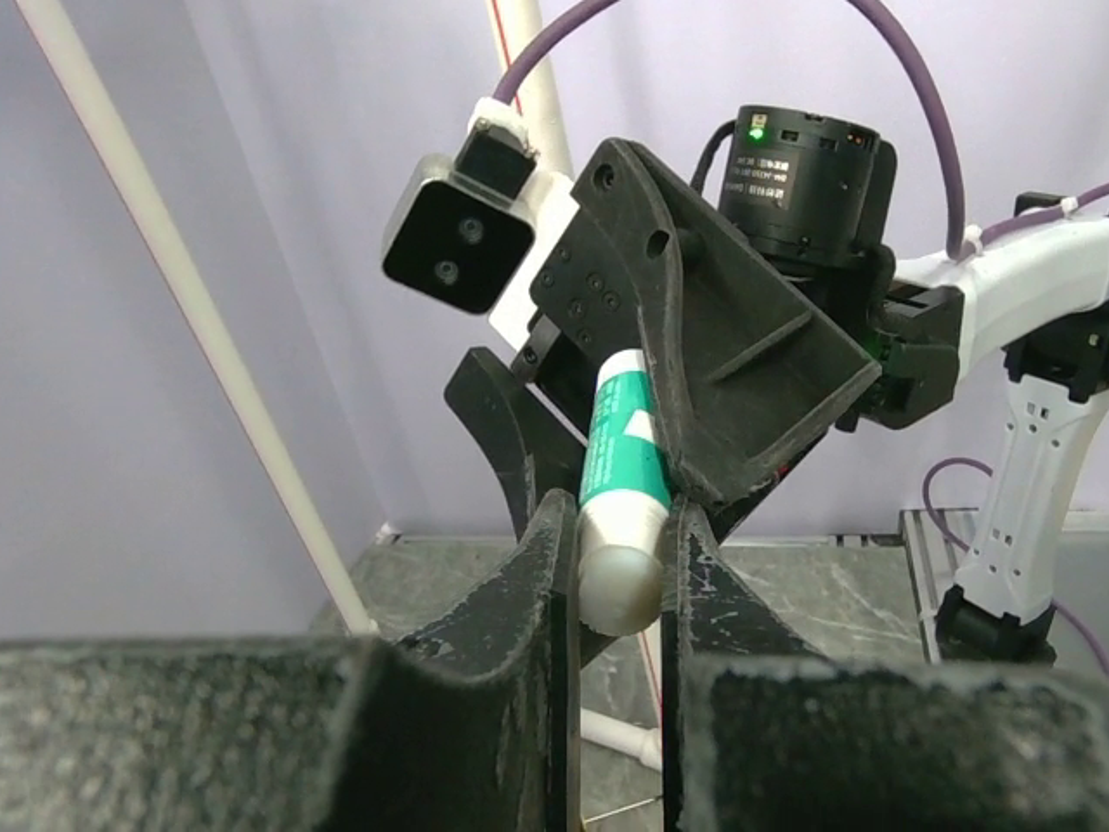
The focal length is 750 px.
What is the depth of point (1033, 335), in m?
0.514
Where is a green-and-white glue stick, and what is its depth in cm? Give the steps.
Location: (621, 470)
Opposite edges: (579, 492), (669, 495)
Span in the image = sqrt((669 - 579)^2 + (495 - 492)^2) = 90 px
True span ≈ 1.7 cm
Depth = focal length * true span / span in the image = 750 * 1.7 / 90 = 14.2 cm
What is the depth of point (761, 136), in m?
0.275
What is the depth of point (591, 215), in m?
0.213
